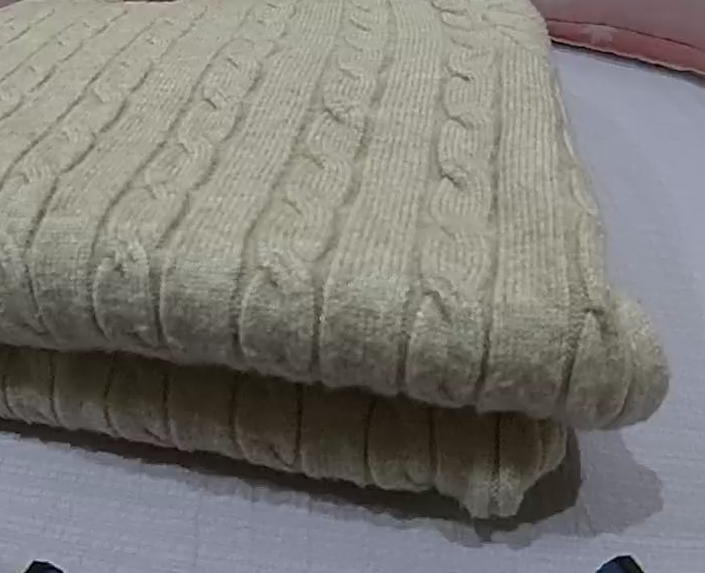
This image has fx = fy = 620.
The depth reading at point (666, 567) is 112 millimeters.
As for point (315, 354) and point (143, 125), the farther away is point (143, 125).
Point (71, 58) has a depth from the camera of 157 millimeters.
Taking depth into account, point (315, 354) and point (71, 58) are 123 millimeters apart.
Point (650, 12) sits 299 millimeters from the camera.
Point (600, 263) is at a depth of 104 millimeters.
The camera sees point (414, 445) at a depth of 112 millimeters.
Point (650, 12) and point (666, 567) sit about 304 millimeters from each other.
